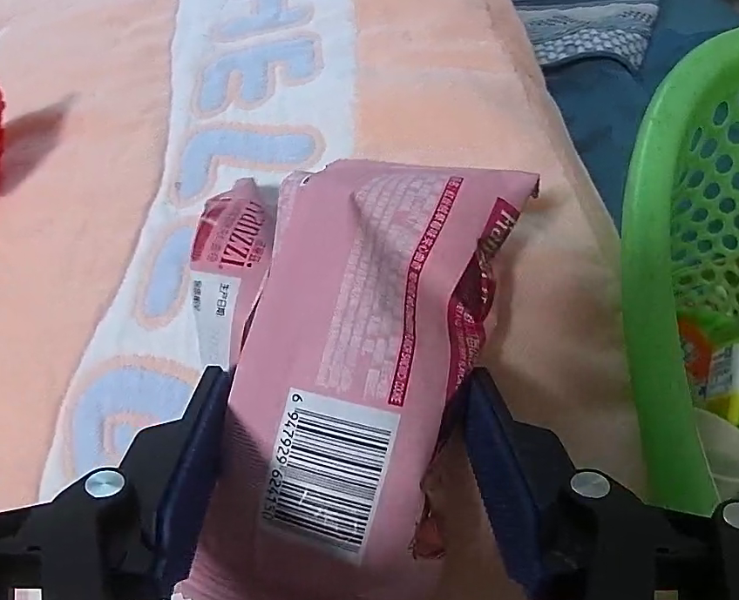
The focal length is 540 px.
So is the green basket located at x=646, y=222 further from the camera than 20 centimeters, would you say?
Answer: No.
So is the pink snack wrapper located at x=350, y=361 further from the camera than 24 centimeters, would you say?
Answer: No.
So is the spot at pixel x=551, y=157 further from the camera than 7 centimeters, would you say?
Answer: Yes.
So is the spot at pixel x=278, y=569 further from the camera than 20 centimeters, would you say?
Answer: No.
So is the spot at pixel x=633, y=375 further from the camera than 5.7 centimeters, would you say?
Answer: Yes.
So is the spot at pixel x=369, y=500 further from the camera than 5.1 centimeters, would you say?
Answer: Yes.
